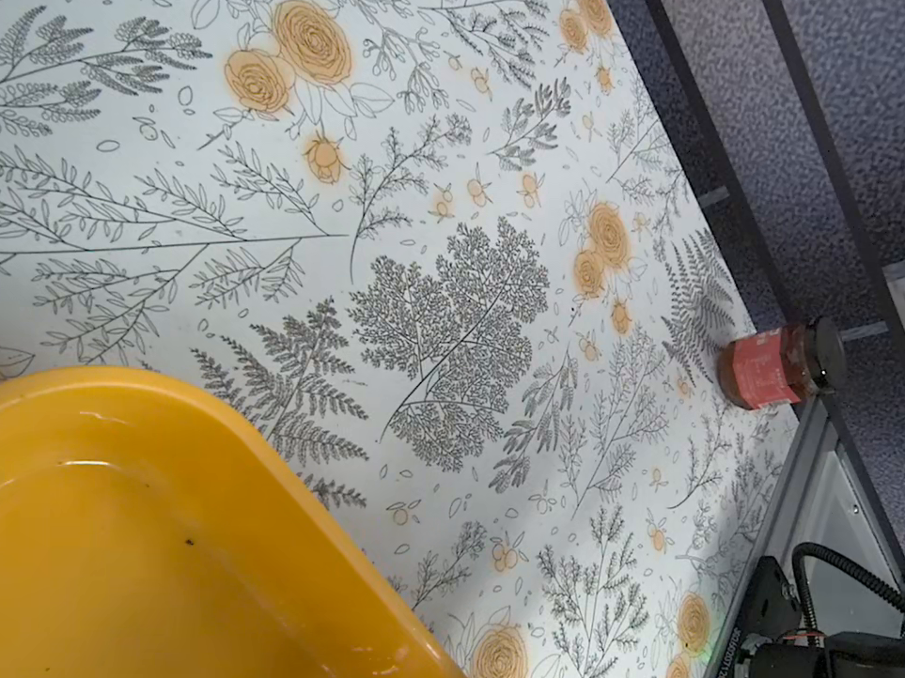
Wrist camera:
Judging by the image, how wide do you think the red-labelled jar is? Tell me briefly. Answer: Maybe 5.4 centimeters.
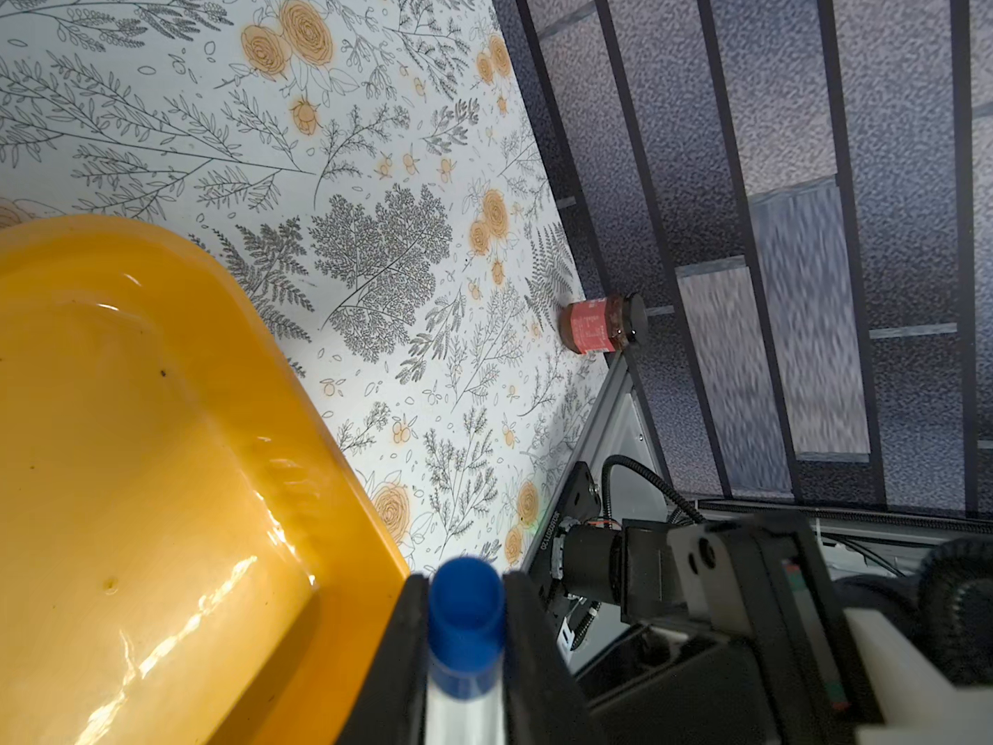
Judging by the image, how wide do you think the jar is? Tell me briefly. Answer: Maybe 5.3 centimeters.
